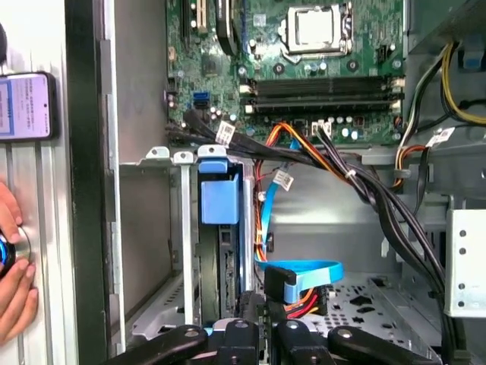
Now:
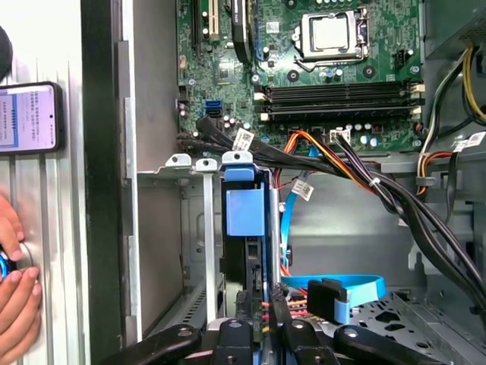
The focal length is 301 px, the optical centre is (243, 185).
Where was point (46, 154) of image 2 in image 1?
[41, 142]
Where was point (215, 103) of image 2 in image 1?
[202, 94]
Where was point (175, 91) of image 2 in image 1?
[164, 83]
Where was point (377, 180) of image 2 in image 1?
[353, 172]
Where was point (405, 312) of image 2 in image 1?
[378, 296]
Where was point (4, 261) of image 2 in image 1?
[3, 244]
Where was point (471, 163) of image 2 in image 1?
[441, 157]
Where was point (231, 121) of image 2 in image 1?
[218, 113]
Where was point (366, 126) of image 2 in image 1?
[347, 119]
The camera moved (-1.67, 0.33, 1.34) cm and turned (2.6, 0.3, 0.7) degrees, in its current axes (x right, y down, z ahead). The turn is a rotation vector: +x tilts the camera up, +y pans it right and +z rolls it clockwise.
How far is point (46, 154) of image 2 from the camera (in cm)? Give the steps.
Match in image 1: (41, 142)
Lens distortion: small
With the camera's turn undone = (41, 142) rotated by (-2.6, -0.3, -0.7) degrees = (39, 158)
Disparity in x = 39 - 46 = -7 px, too small to triangulate
Depth by eye ~ 35.0 cm
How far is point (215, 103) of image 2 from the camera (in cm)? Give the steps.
Match in image 1: (202, 94)
Lens distortion: small
With the camera's turn undone = (202, 94) rotated by (-2.6, -0.3, -0.7) degrees = (200, 109)
Disparity in x = 200 - 215 = -15 px
Pixels from centre = 200 - 243 = -43 px
Depth = (focal length * move right - pixels from centre * move ahead) / disparity = (301 * (-1.67) - (-43) * 1.34) / (-15) = (-502.67 - (-57.62)) / (-15) = -445.05 / (-15) = 29.7 cm
